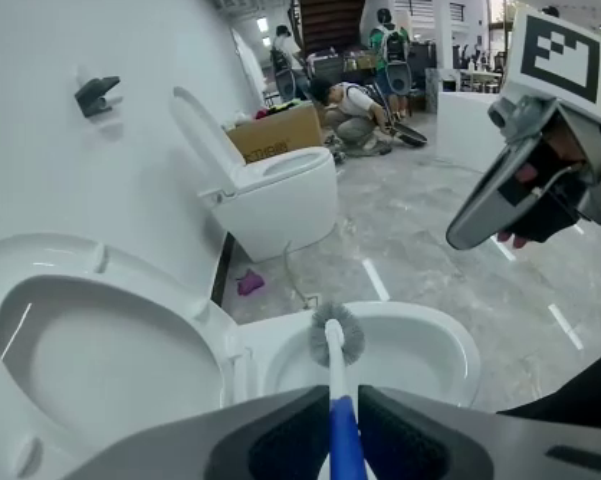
Operator: Tell me how far into the scene pixel (420, 268) sits, measured from the camera. Tell me briefly.
Robot: The camera is 91.4 centimeters from pixel (420, 268).
Operator: Tell me how far into the scene pixel (384, 224) sits, measured from the camera. Tell me briefly.
Robot: The camera is 123.3 centimeters from pixel (384, 224).
Operator: Tell me how far into the scene pixel (401, 141) sits, measured from the camera. Tell me briefly.
Robot: The camera is 232.4 centimeters from pixel (401, 141).
Operator: Tell me how far into the scene pixel (338, 148) sits, measured from the camera. Tell me briefly.
Robot: The camera is 251.5 centimeters from pixel (338, 148).
Operator: Tell me how far into the scene pixel (496, 360) sits, measured from the camera. Tell me briefly.
Robot: The camera is 49.2 centimeters from pixel (496, 360).
Operator: Tell me how far into the scene pixel (419, 269) sits, measured from the camera. Tell me briefly.
Robot: The camera is 91.0 centimeters from pixel (419, 269).
Operator: Checking: how far is pixel (237, 331) from my camera right now? Tell me briefly.
Robot: The camera is 42.9 centimeters from pixel (237, 331).
Operator: What's the length of the vector from pixel (419, 269) to pixel (237, 331)? Tell me briefly.
Robot: Best guess: 83.9 centimeters.
